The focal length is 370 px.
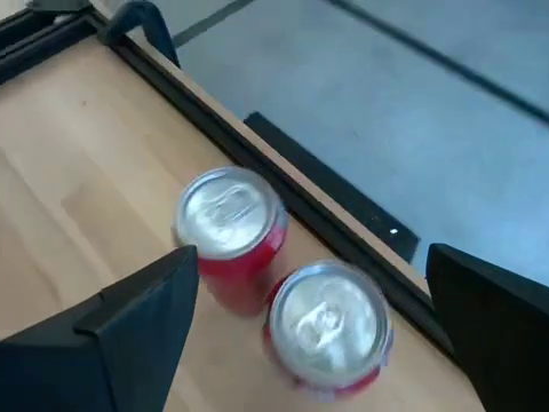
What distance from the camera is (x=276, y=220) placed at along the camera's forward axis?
204 millimetres

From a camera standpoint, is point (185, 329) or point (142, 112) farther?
point (142, 112)

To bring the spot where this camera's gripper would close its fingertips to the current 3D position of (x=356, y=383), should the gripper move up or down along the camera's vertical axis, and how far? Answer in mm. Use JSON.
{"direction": "down", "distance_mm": 59}

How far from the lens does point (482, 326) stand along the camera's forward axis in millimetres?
82

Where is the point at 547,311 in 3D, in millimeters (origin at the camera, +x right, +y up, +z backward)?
(49, -19, -65)

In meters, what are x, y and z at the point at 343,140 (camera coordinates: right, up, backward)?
(0.249, 0.236, -1.347)

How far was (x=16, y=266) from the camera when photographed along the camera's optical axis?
335 millimetres

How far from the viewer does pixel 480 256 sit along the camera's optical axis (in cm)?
111.0

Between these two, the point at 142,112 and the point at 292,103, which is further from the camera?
the point at 292,103

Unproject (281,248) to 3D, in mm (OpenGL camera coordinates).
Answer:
(4, -25, -217)

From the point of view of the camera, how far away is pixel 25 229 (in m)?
0.352

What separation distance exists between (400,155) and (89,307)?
1.334 meters

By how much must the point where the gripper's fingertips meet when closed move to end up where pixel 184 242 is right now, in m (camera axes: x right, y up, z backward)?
(-0.060, 0.001, -0.088)

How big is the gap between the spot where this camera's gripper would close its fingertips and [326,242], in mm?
220

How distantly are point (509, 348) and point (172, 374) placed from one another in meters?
0.075

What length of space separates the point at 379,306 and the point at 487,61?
1.666 meters

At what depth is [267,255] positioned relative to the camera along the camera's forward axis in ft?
0.661

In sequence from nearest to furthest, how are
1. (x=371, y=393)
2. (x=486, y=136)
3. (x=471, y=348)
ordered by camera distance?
(x=471, y=348)
(x=371, y=393)
(x=486, y=136)

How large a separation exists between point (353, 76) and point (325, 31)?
0.973 ft

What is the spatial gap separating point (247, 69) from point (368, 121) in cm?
54.7

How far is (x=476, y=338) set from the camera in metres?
0.084

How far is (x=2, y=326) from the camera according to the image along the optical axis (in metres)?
0.309

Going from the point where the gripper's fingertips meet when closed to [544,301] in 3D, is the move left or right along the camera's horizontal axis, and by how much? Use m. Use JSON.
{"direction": "right", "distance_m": 0.038}

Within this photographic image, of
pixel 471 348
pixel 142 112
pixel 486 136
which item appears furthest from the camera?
pixel 486 136

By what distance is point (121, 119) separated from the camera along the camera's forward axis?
40.9 centimetres

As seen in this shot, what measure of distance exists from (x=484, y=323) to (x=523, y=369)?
1.2 cm

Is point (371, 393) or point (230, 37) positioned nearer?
point (371, 393)
